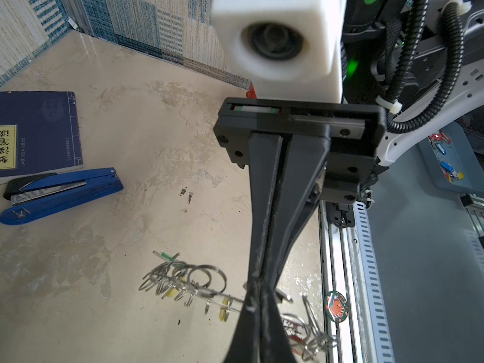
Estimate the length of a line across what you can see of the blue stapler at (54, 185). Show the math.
Actual size ~ 6.1 cm
Endpoints: (50, 173), (63, 209)
Apparent size = sqrt((63 - 50)**2 + (209 - 173)**2) = 38 px
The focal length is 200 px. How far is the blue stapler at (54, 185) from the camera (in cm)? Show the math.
Distance from the camera = focal length * actual size / apparent size = 200 * 6.1 / 38 = 32.1 cm
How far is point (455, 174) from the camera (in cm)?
68.1
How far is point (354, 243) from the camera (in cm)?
47.0
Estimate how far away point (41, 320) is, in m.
0.276
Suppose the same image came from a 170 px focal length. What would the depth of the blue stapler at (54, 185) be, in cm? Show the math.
Distance from the camera = focal length * actual size / apparent size = 170 * 6.1 / 38 = 27.3 cm
